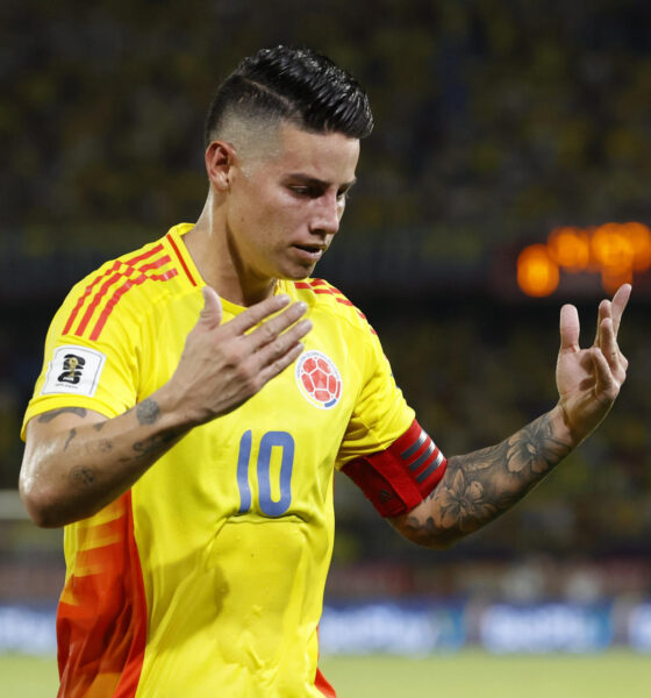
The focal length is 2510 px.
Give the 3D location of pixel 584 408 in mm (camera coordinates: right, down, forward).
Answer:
(660, 153, 6414)

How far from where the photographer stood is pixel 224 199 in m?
5.97

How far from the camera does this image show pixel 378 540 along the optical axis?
2442 centimetres

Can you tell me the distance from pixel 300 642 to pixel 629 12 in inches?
1081

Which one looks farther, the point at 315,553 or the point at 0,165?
the point at 0,165

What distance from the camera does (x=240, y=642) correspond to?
18.6ft

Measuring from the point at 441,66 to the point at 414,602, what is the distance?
11119 mm

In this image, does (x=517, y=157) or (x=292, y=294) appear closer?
(x=292, y=294)

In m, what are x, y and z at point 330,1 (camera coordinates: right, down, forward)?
(0.07, -4.62, 33.44)

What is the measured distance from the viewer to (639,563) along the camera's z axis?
23172 millimetres

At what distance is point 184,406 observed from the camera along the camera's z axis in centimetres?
471

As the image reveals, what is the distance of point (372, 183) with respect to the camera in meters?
31.1

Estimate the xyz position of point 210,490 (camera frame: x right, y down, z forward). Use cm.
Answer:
(-25, 31, 559)

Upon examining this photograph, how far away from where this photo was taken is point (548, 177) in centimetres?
3111

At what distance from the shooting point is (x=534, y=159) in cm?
3147

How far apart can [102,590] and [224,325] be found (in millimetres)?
1036

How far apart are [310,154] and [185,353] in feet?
3.19

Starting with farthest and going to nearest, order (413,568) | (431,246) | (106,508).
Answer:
(431,246)
(413,568)
(106,508)

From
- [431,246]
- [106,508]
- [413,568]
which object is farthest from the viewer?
[431,246]

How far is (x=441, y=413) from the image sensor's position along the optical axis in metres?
31.5

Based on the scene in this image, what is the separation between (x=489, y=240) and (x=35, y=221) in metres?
6.02

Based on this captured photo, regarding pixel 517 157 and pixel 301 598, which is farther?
pixel 517 157

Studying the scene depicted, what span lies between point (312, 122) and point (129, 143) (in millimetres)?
26719
